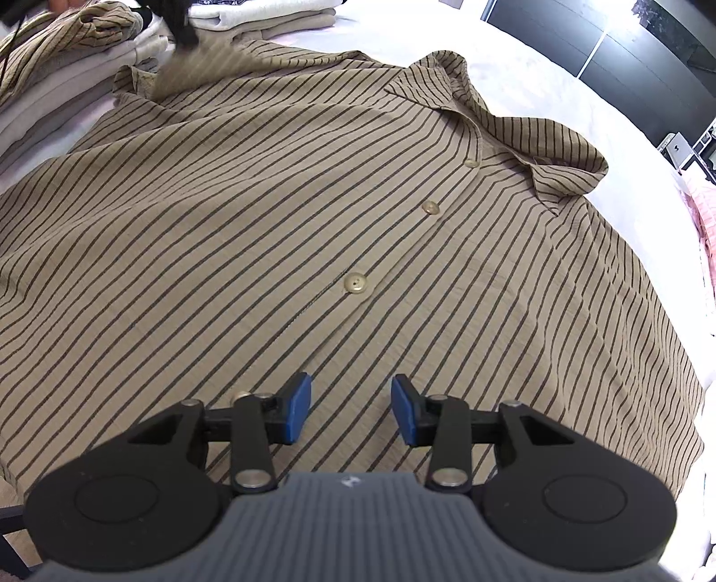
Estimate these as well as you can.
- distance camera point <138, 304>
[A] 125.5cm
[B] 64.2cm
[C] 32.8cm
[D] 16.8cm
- D
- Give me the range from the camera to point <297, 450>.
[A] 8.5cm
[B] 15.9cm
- B
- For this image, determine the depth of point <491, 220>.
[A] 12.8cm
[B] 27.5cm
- B
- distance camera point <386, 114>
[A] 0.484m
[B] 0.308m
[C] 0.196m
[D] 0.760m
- B
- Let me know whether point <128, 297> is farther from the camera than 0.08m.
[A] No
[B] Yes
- B
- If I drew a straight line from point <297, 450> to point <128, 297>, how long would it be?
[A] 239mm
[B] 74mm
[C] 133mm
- C
